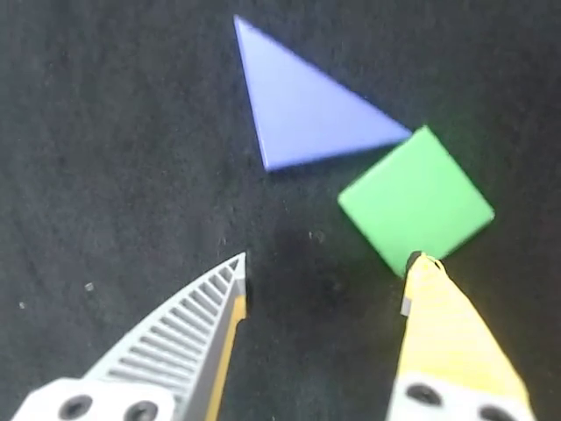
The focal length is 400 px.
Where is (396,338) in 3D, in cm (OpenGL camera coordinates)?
(4.3, -4.5, -13.6)

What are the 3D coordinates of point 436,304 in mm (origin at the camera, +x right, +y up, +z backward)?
(43, -26, -103)

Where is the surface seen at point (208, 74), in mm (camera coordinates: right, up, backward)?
(-21, 43, -133)

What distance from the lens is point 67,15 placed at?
0.134m

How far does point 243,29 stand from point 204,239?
2.79 inches

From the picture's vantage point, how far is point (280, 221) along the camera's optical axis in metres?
0.136

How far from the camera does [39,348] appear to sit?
0.469 ft

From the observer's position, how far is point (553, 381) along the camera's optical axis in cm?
13.4

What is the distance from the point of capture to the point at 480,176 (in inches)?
5.16

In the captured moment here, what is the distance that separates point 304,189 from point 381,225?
0.092 ft

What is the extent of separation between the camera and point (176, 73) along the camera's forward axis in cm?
13.4

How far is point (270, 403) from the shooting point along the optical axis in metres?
0.140

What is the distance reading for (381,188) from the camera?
13.1 centimetres

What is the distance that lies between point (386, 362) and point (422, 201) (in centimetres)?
5.6

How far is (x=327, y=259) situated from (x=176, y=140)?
0.065m

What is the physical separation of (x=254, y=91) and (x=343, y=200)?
47 mm

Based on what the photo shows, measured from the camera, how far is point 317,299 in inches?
5.39

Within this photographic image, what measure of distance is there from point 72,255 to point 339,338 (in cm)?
9.7
